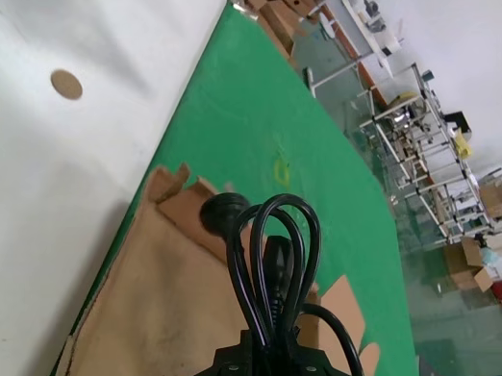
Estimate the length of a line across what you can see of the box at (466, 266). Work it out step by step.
True span: about 60.7 cm
Opposite edges: (457, 243), (475, 288)
Apparent span = sqrt((475 - 457)^2 + (288 - 243)^2) = 48 px
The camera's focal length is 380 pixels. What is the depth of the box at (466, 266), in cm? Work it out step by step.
Depth = focal length * true span / apparent span = 380 * 60.7 / 48 = 480.5 cm
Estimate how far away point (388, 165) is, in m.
4.349
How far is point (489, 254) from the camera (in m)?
4.727
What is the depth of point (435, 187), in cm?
459.0
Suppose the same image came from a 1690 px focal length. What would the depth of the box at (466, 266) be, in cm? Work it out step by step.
Depth = focal length * true span / apparent span = 1690 * 60.7 / 48 = 2137.1 cm
